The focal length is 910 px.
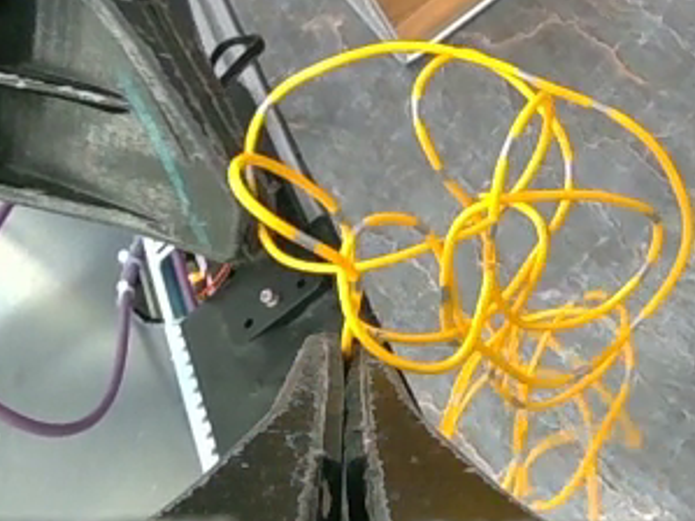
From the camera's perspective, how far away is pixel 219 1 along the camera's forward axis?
69.8 cm

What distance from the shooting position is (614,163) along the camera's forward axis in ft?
1.46

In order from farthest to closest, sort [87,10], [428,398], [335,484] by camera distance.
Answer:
[428,398] → [87,10] → [335,484]

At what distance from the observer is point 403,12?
0.56 meters

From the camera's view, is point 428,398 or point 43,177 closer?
point 43,177

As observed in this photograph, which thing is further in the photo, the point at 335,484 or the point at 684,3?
the point at 684,3

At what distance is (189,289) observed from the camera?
58.1 cm

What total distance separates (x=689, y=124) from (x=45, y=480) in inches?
17.31

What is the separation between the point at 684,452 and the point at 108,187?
0.28 meters

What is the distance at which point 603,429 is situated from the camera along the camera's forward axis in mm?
383

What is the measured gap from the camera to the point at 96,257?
0.65 meters

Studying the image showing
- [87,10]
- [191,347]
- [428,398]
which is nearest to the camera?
[87,10]

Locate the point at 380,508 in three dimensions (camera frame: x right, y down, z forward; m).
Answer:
(0.003, 0.022, 0.080)

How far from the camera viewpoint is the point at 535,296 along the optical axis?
440mm

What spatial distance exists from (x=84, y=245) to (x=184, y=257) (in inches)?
4.26

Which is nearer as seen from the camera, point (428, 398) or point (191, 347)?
point (428, 398)

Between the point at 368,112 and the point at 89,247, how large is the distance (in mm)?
240

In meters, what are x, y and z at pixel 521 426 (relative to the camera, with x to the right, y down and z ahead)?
(0.078, 0.074, 0.407)

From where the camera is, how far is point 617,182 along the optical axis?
1.443ft

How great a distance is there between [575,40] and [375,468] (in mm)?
438

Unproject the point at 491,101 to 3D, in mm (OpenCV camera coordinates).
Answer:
(80, -89, 505)

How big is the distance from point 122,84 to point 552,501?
293mm

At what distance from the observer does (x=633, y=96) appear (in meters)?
0.45
